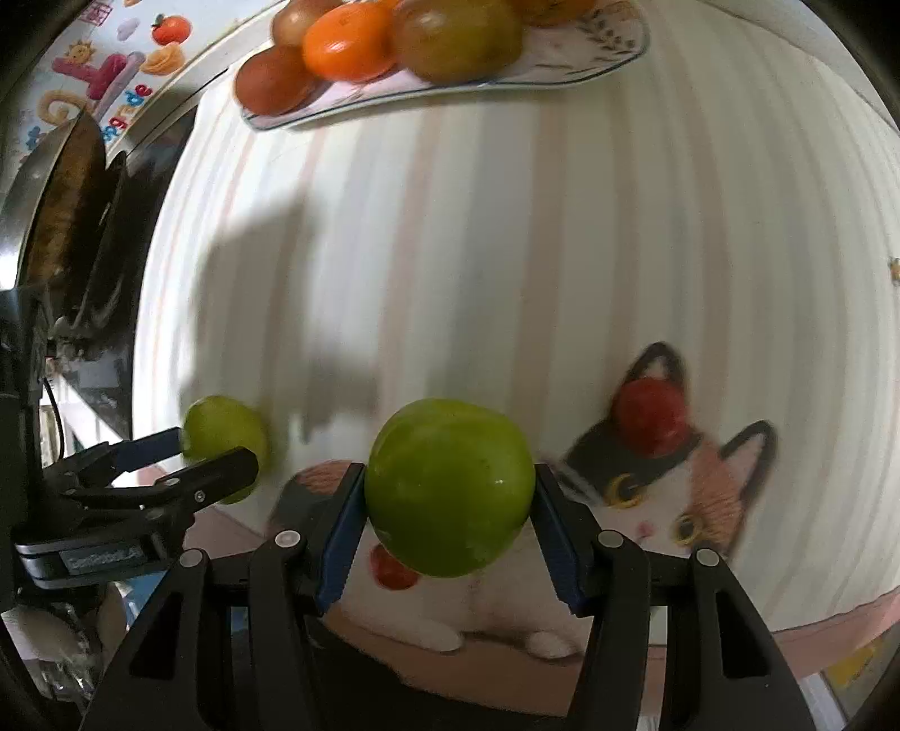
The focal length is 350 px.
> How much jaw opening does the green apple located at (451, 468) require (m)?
0.05 m
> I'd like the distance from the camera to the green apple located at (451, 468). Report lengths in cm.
9 cm
